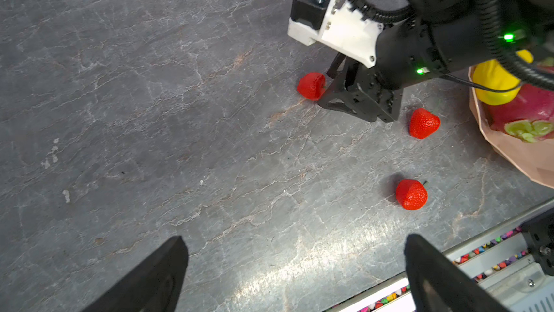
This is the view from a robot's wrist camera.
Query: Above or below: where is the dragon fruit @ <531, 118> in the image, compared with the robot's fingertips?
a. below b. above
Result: b.
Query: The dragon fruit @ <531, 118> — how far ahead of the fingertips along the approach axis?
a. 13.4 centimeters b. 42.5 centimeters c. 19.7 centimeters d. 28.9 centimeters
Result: c.
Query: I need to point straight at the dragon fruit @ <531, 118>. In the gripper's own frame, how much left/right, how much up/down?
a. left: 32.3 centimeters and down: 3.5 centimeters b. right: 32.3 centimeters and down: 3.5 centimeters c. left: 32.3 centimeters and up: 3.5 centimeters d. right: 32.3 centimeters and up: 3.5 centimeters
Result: b.
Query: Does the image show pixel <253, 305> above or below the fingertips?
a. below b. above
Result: a.
